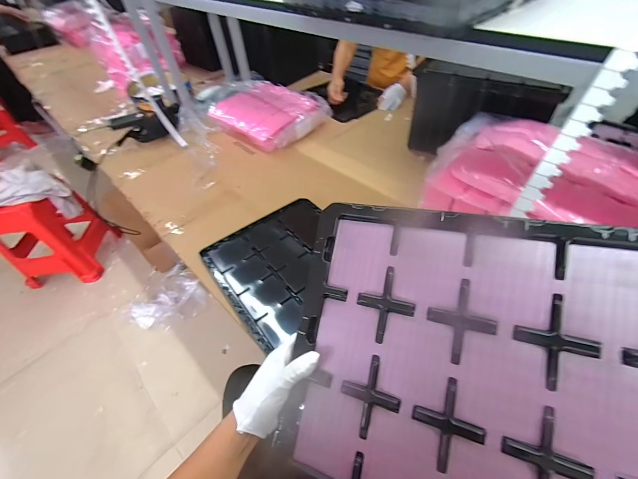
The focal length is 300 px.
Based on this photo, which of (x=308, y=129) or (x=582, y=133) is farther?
(x=308, y=129)

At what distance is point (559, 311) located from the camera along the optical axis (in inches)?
11.51

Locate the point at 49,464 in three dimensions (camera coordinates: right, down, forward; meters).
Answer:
(-1.010, 0.844, 1.117)

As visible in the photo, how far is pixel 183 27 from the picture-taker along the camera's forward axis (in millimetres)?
1834

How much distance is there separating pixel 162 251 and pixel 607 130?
2.011 meters

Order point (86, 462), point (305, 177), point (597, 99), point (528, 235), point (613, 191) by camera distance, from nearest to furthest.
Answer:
point (528, 235) → point (597, 99) → point (613, 191) → point (305, 177) → point (86, 462)

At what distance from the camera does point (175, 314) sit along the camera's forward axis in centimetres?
150.4

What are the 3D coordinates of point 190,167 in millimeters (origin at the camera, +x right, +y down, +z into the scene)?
(-452, -252, 1049)

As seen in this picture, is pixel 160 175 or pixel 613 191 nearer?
pixel 613 191

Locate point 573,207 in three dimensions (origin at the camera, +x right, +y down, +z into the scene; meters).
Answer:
(0.489, -0.061, 0.571)

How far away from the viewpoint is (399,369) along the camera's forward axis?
33.5 centimetres

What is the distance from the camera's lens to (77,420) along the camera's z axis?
1185 mm

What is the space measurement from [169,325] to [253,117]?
41.83 inches

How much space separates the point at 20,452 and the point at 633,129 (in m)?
2.455

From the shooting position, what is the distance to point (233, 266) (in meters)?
0.741

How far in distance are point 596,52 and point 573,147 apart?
0.364 feet

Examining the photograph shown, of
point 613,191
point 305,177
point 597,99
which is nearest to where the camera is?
point 597,99

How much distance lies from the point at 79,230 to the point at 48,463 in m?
1.178

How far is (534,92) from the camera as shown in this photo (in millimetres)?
730

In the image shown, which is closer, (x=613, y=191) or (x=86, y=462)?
(x=613, y=191)

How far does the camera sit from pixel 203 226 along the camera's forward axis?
0.896 metres

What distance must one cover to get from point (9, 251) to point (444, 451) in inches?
82.12

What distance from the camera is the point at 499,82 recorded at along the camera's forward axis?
0.772 metres
